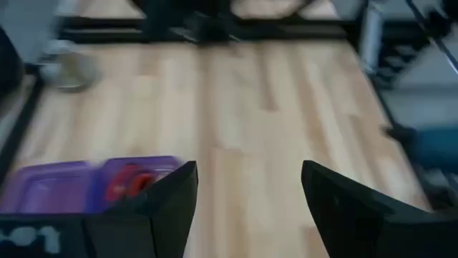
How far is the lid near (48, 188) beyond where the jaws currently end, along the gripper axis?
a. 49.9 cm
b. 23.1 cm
b. 23.1 cm
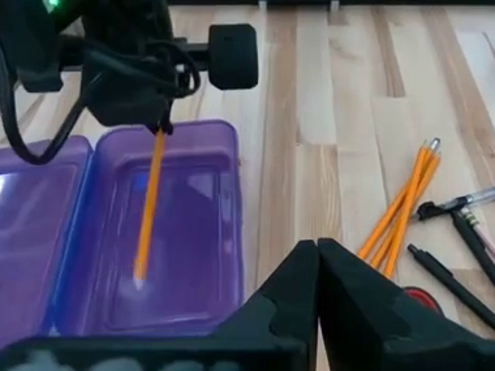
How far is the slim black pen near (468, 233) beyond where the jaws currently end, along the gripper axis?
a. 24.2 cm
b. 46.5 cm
a. 24.2 cm
